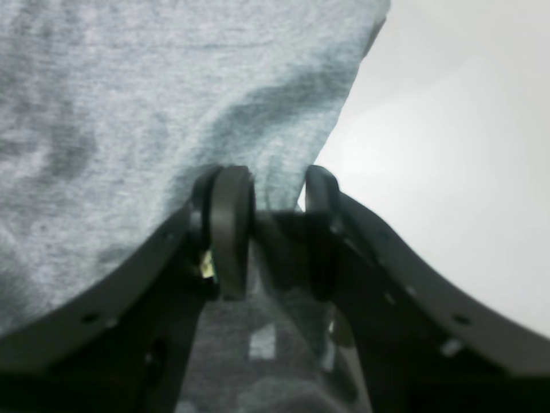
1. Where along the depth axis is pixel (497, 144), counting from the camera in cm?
Approximately 9.7 centimeters.
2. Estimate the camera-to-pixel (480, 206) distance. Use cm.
Approximately 9.9 centimeters.
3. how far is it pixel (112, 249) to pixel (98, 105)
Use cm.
Approximately 5.4 centimeters.
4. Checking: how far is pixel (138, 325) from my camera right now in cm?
Approximately 6.3 centimeters.
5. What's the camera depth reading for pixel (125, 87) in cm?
Approximately 11.9 centimeters.
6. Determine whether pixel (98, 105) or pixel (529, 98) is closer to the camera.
Pixel (529, 98).
